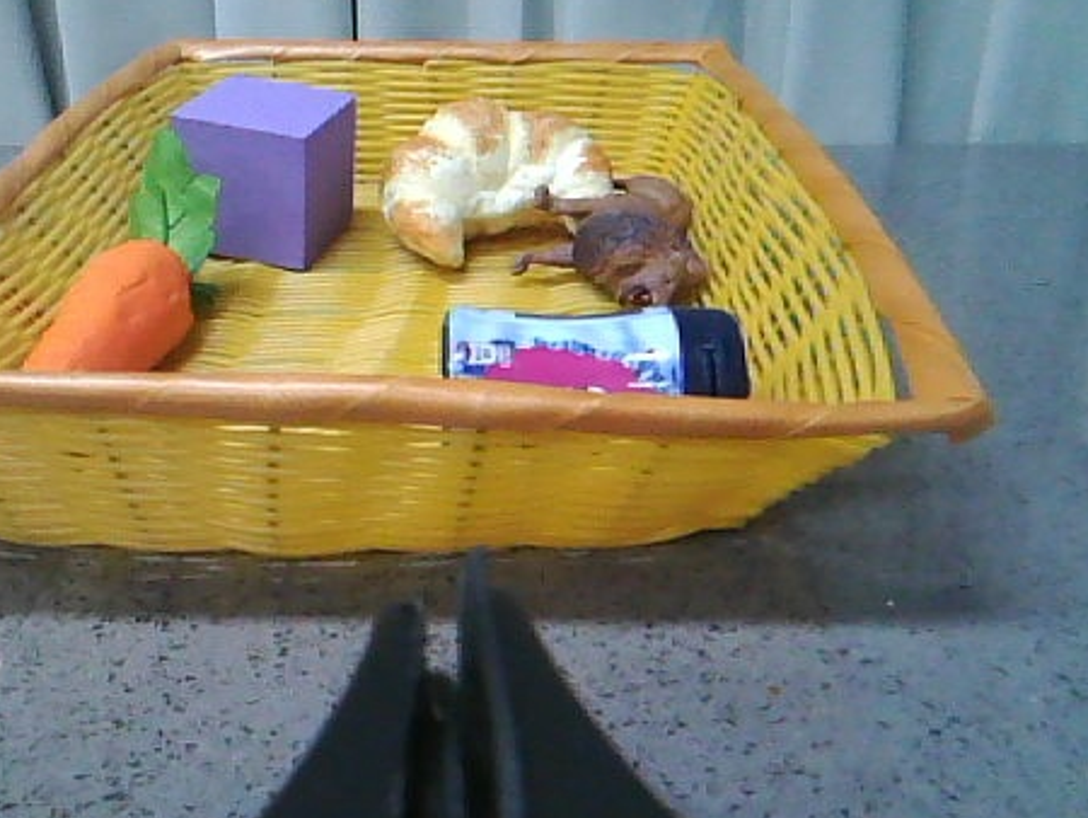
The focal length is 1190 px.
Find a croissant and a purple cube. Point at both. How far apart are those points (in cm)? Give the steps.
Croissant: at (463, 180), depth ≈ 49.3 cm
Purple cube: at (279, 139), depth ≈ 47.0 cm
Difference across the image ≈ 7.4 cm
Depth difference = 49.3 - 47.0 = 2.3 cm
Distance = sqrt(difference across the image^2 + depth difference^2) = sqrt(7.4^2 + 2.3^2) = 7.7 cm
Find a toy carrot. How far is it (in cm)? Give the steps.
Pixel: (124, 318)
Edges: (103, 252), (192, 305)
Apparent size = sqrt((192 - 103)^2 + (305 - 252)^2) = 104 px
Real size ≈ 3.5 cm
Distance from the camera = focal length * real size / apparent size = 1190 * 3.5 / 104 = 40.0 cm
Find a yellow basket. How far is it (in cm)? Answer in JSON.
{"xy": [305, 429], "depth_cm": 25.6}
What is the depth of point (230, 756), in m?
0.246
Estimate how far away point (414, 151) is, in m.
0.498
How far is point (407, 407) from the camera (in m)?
0.249
